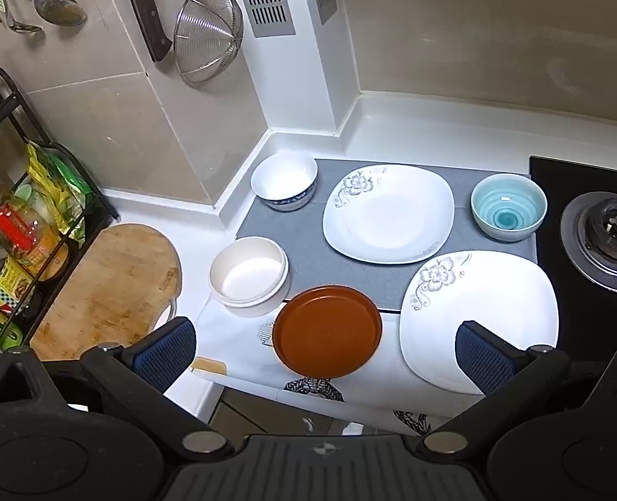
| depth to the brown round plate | 571 mm |
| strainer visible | yes |
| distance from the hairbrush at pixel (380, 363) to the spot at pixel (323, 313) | not in this picture |
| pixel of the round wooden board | (110, 292) |
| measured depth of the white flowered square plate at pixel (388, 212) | 671 mm |
